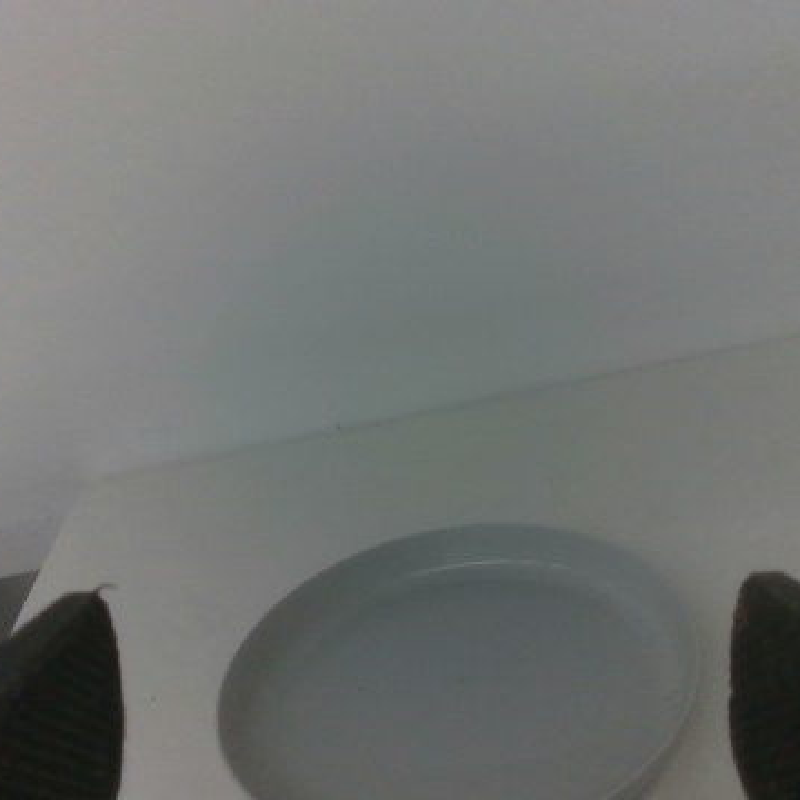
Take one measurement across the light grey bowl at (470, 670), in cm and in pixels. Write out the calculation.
Actual span ≈ 19.0 cm
Edge pixels: (232, 662), (696, 662)
Span in the image = 696 - 232 = 464 px
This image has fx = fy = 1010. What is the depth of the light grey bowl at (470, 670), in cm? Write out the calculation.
Depth = focal length × actual span / span in the image = 1010 × 19.0 / 464 = 41.4 cm
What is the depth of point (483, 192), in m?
0.60
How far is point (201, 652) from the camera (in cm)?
46.5
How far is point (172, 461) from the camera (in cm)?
66.0
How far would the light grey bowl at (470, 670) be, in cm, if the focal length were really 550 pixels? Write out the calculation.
Depth = focal length × actual span / span in the image = 550 × 19.0 / 464 = 22.5 cm
